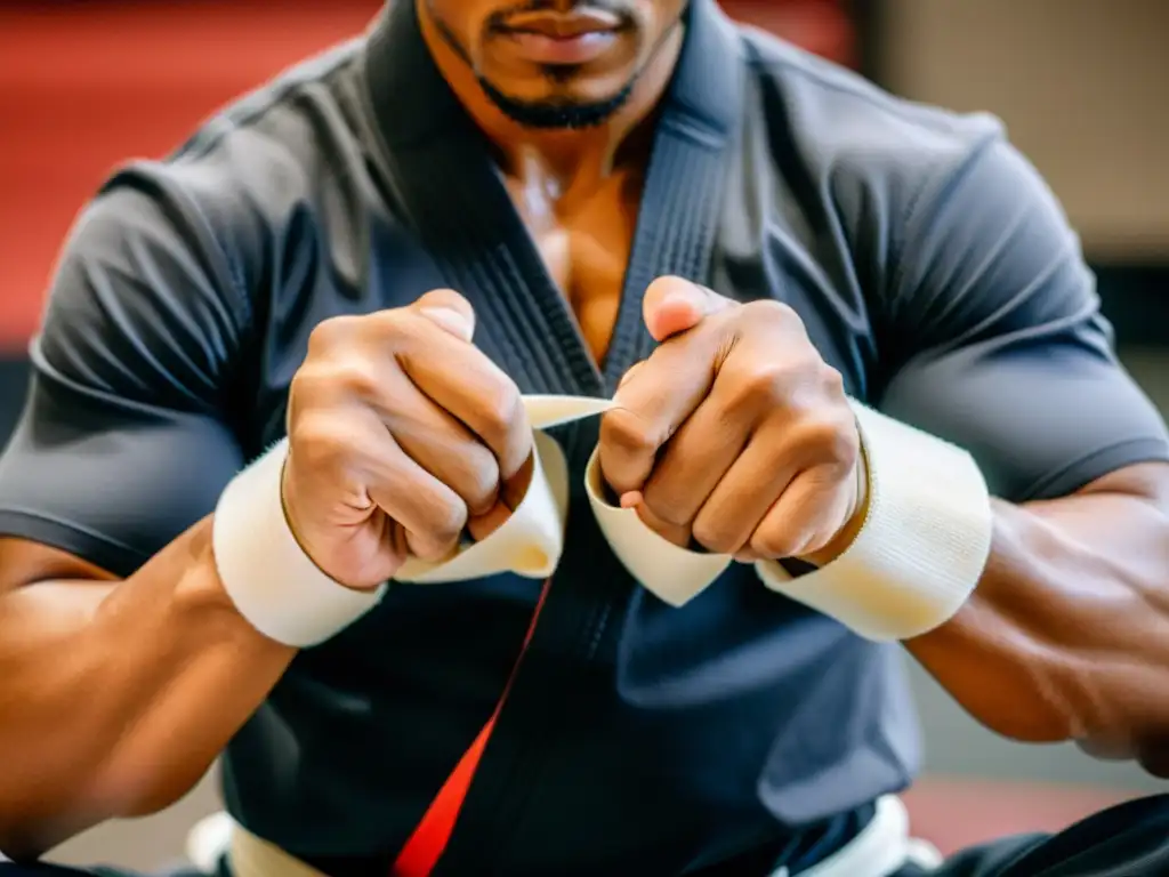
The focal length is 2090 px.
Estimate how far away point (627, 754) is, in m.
0.813
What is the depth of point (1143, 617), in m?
0.787
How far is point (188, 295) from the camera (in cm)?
79.7
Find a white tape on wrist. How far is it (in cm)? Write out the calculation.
Position in the image: (903, 539)
Edge pixels: (856, 630), (952, 445)
Apparent size = √((952 − 856)² + (630 − 445)²) = 208 px
Actual size ≈ 7.5 cm
Distance from the camera = focal length × actual size ÷ apparent size = 2090 × 7.5 ÷ 208 = 75.4 cm
